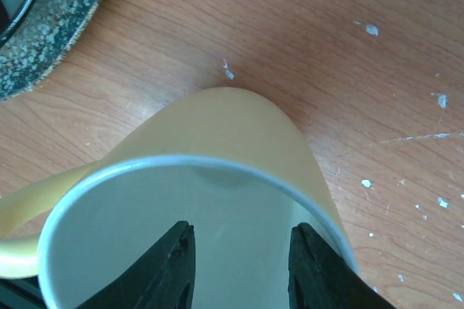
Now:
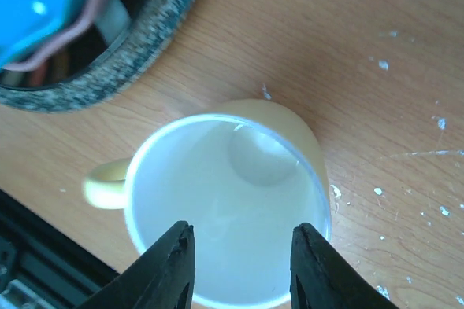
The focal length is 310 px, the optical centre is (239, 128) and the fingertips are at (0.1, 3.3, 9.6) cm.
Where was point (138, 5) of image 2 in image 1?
out of view
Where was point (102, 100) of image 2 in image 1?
[22, 89]
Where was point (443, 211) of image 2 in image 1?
[442, 202]
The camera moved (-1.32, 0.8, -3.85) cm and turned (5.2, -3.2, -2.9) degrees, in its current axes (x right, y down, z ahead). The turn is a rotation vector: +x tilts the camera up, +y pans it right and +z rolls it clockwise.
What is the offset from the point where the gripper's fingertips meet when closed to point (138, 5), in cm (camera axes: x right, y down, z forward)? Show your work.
Same point in image 1: out of view, so can't triangulate
Depth by eye ≈ 18.1 cm
Right of the camera ≈ -6.0 cm
Down from the camera ≈ -7.3 cm
From the fingertips = (right, down, depth) - fingertips = (-6.0, -7.3, 18.1) - (0.1, 3.3, 9.6) = (-6.1, -10.6, 8.5) cm
If I closed now, would that point be between the fingertips? no
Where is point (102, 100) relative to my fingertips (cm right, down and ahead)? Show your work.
Same point in image 1: (22, 89)
Lens distortion: small
With the camera's turn undone = (22, 89) rotated by (-5.2, 3.2, 2.9) degrees = (50, 108)
Disparity in x = 50 - 102 = -52 px
Pixels from centre = 50 - 239 = -189 px
Depth = (focal length * move right - pixels from centre * move ahead) / disparity = (310 * (-1.32) - (-189) * (-3.85)) / (-52) = (-409.2 - 727.65) / (-52) = -1136.85 / (-52) = 21.9 cm
Right of the camera = (x - centre x) * depth / focal length = (102 - 239) * 21.9 / 310 = -9.7 cm
Down from the camera = (y - centre y) * depth / focal length = (100 - 128) * 21.9 / 310 = -2.0 cm
From the fingertips = (right, down, depth) - fingertips = (-9.7, -2.0, 21.9) - (0.1, 3.3, 9.6) = (-9.8, -5.3, 12.3) cm
If I closed now, would that point be between the fingertips? no
